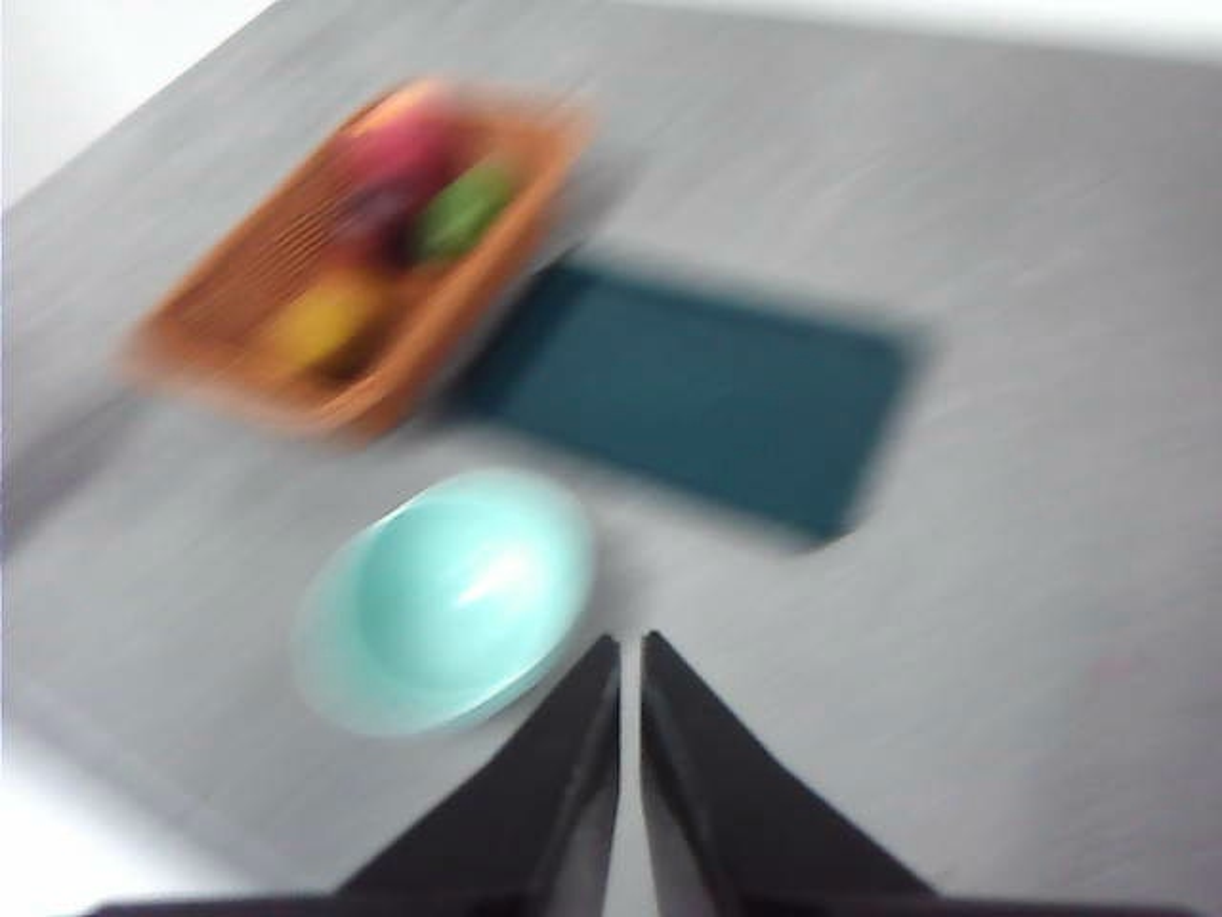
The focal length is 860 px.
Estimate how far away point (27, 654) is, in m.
0.482
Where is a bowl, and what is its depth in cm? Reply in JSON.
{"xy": [447, 604], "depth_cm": 46.0}
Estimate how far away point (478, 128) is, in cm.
64.7
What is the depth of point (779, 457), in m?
0.489
